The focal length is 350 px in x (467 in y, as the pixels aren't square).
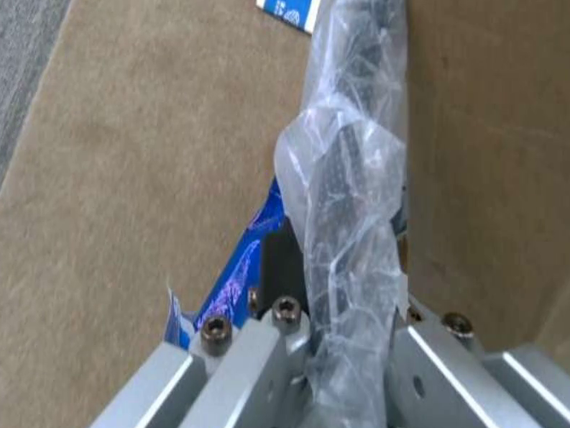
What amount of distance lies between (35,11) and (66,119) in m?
0.177

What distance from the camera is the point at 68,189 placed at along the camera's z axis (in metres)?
0.447

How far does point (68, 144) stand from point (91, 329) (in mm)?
200

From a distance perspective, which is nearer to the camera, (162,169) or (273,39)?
(162,169)

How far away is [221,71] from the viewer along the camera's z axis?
55.7 centimetres

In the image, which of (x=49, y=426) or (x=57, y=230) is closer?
(x=49, y=426)

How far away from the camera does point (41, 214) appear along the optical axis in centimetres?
43.1

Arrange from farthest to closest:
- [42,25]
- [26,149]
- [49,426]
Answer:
[42,25]
[26,149]
[49,426]

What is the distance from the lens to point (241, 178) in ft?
1.624

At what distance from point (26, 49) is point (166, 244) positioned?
1.083ft

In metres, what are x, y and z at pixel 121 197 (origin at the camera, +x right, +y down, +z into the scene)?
(-0.216, -0.016, 0.456)

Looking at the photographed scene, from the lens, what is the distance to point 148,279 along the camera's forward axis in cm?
42.4

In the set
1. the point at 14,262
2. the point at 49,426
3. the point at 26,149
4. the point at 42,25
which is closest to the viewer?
the point at 49,426

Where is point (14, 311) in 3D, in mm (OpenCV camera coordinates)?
(-309, 83, 386)

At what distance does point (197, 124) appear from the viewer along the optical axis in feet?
1.692

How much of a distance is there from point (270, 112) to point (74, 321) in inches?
13.36

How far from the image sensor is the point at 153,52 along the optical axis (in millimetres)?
550

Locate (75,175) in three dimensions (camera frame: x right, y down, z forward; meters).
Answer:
(-0.278, -0.038, 0.456)

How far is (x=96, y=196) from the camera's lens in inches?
17.74

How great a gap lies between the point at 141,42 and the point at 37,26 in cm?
16.0

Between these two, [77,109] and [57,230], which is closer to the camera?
[57,230]

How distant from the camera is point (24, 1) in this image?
1.809ft

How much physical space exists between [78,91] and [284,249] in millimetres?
508
